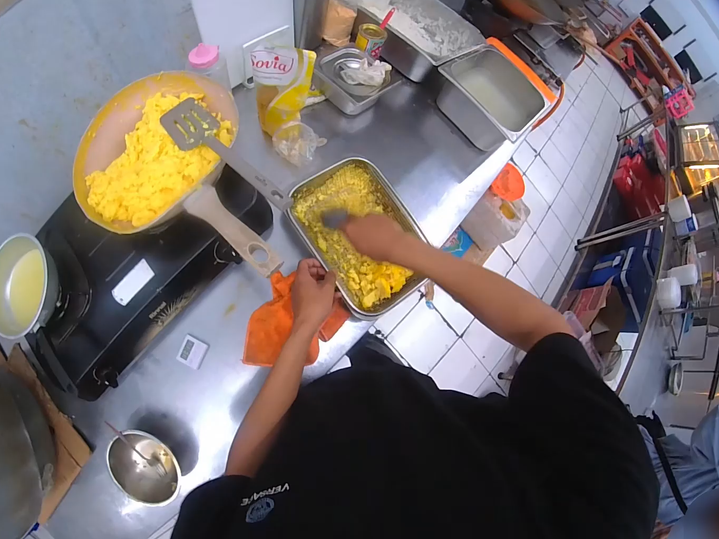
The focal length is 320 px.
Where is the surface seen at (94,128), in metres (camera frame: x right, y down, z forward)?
(-0.460, -0.269, 0.391)

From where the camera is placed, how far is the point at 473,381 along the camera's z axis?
5.199 ft

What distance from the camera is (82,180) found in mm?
392

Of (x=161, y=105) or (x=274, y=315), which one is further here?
(x=274, y=315)

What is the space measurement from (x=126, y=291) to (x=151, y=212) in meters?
0.160

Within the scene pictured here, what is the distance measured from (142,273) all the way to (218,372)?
0.819ft

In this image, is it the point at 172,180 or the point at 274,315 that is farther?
the point at 274,315

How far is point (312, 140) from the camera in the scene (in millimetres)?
670

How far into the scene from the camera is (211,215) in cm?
40.4

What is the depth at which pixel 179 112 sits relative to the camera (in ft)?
1.482

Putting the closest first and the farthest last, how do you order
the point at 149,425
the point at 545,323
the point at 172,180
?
1. the point at 545,323
2. the point at 172,180
3. the point at 149,425

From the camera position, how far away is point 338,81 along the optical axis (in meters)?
0.664

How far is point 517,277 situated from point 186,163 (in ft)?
5.995

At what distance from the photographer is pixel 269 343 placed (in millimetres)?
613

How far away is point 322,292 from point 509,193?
4.239ft

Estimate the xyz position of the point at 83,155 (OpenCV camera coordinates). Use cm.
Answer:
(-47.4, -21.8, 38.8)

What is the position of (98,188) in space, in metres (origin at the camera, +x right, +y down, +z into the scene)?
(-0.442, -0.152, 0.411)

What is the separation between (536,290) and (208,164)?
1.941 m

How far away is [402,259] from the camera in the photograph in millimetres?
475

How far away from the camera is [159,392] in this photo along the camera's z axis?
53.7cm

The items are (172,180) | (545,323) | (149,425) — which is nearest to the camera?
(545,323)

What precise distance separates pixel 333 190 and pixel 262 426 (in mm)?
483

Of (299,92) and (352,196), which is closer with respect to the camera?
(299,92)
